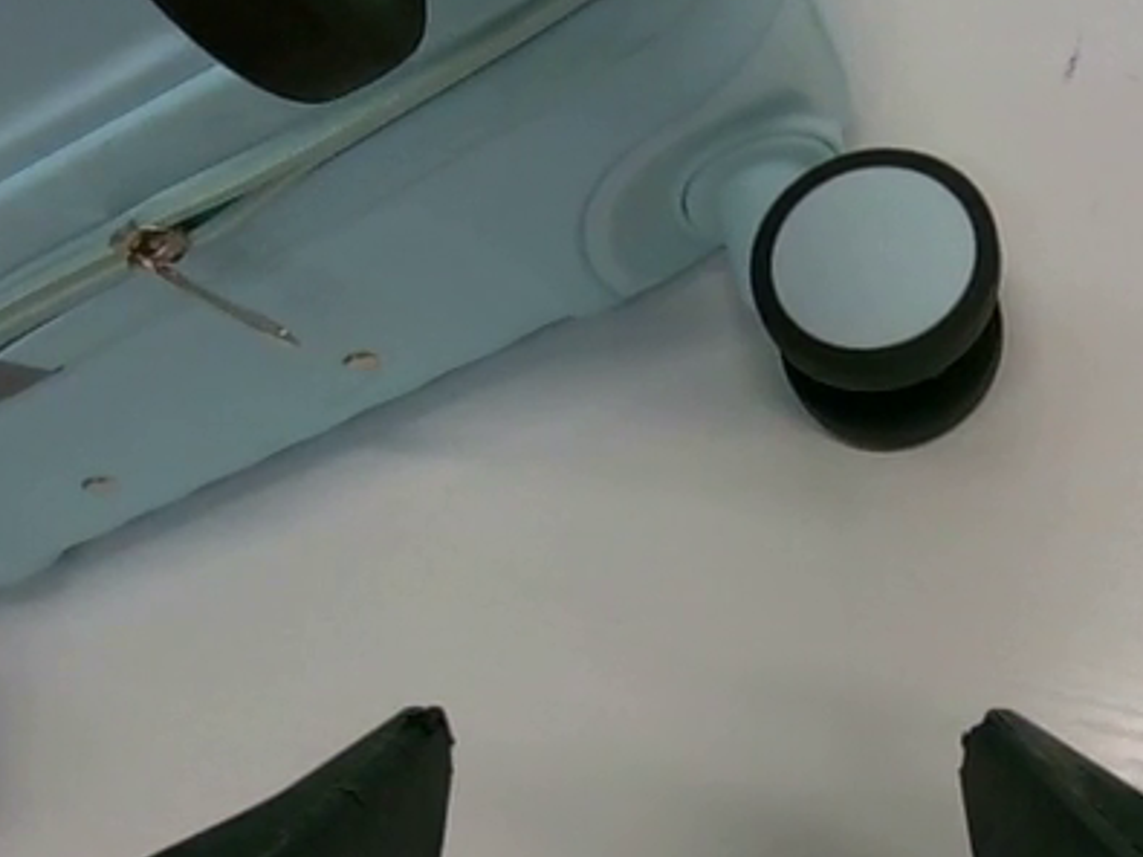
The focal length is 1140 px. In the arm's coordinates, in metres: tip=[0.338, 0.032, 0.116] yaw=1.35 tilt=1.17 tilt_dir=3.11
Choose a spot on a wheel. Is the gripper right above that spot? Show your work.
Wheel: pixel (875, 279)
Going straight down, the gripper lands at: (934, 801)
Gap right in the picture ~ 0.006 m (as if seen from straight overhead; perspective puts the point's pixel left of the landing spot)
Gap up in the picture ~ 0.104 m
Picture right, in the arm's axes = (cos(yaw), sin(yaw)) = (cos(1.35), sin(1.35)) = (0.219, 0.976)
Picture up, in the arm's axes = (-sin(yaw), cos(yaw)) = (-0.976, 0.219)
Move = gap right * picture right + gap up * picture up = 0.006 * (0.219, 0.976) + 0.104 * (-0.976, 0.219) = (-0.100, 0.029) m
Target = tip + move = (0.338, 0.032) + (-0.100, 0.029) = (0.238, 0.061) m
Length of the move = sqrt((-0.100)**2 + 0.029**2) = 0.104 m
Lined up (within 0.02 m)? 0.104 >= 0.02, so no
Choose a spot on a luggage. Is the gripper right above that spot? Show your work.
Luggage: pixel (215, 238)
Going straight down, the gripper lands at: (934, 801)
Gap right in the picture ~ -0.107 m
Gap up in the picture ~ 0.104 m
Picture right, in the arm's axes = (cos(yaw), sin(yaw)) = (cos(1.35), sin(1.35)) = (0.219, 0.976)
Picture up, in the arm's axes = (-sin(yaw), cos(yaw)) = (-0.976, 0.219)
Move = gap right * picture right + gap up * picture up = -0.107 * (0.219, 0.976) + 0.104 * (-0.976, 0.219) = (-0.125, -0.082) m
Target = tip + move = (0.338, 0.032) + (-0.125, -0.082) = (0.213, -0.050) m
Length of the move = sqrt((-0.125)**2 + (-0.082)**2) = 0.149 m
Lined up (within 0.02 m)? 0.149 >= 0.02, so no
